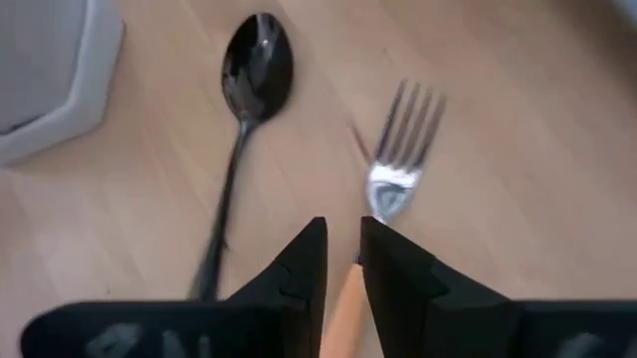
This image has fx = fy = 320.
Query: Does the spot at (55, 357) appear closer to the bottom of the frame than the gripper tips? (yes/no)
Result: yes
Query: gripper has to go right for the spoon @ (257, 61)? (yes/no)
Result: no
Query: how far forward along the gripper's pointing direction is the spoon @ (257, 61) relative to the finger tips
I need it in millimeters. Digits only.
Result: 80
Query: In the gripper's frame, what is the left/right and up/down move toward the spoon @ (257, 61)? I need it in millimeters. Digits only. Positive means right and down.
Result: [-42, -55]
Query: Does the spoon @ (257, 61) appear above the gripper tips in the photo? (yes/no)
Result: yes
